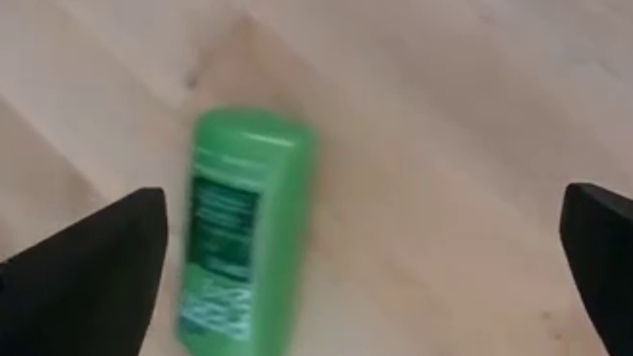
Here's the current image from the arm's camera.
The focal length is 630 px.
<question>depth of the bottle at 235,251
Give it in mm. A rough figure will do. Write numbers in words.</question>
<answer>one hundred eighty-seven millimetres</answer>
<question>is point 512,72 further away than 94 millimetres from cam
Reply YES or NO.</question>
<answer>YES</answer>
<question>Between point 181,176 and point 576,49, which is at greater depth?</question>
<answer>point 181,176</answer>
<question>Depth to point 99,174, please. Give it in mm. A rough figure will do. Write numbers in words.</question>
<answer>two hundred thirty-three millimetres</answer>
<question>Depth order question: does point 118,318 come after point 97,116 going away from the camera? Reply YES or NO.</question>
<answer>NO</answer>
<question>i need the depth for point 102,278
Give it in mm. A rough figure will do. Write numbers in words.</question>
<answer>eighty-three millimetres</answer>
